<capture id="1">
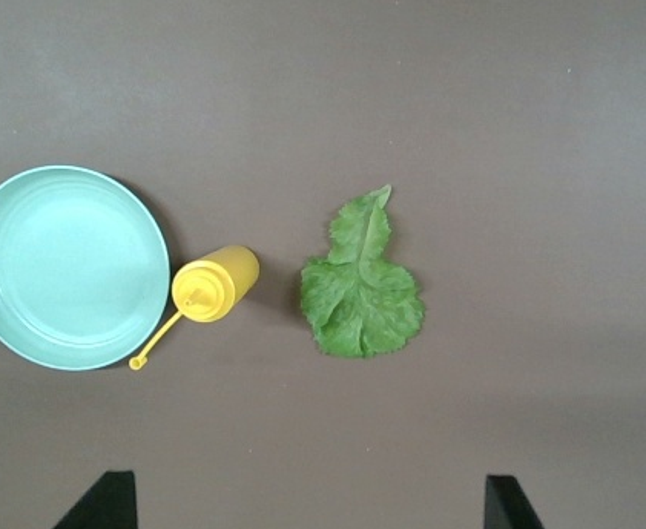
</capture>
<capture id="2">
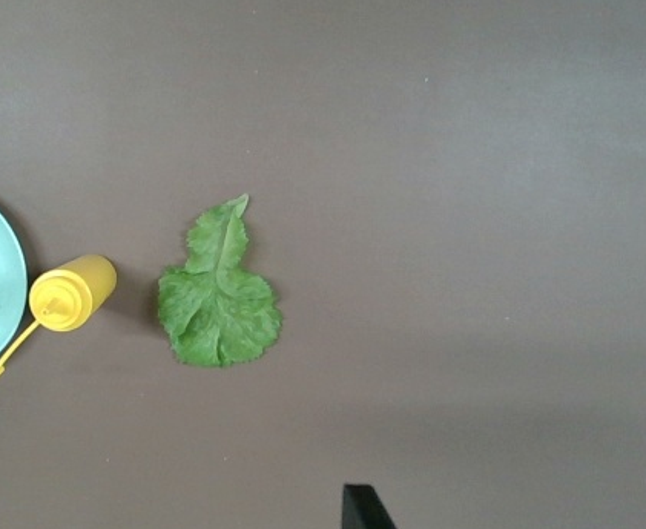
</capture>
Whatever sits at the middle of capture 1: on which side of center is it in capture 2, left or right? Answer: left
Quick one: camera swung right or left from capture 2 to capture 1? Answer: left
